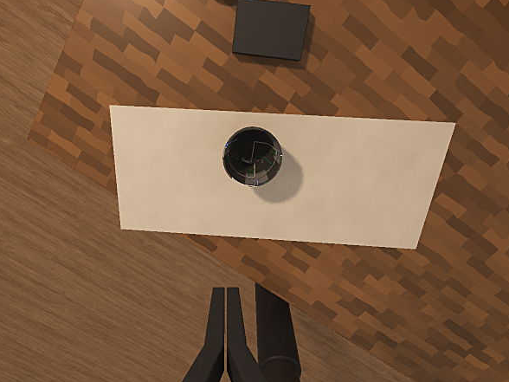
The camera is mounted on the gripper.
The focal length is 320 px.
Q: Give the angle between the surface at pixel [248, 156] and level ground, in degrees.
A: 0 degrees
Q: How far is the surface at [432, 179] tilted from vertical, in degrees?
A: 89 degrees
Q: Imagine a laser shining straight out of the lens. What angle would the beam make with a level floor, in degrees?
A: 72 degrees
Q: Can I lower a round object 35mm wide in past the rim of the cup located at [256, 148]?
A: yes
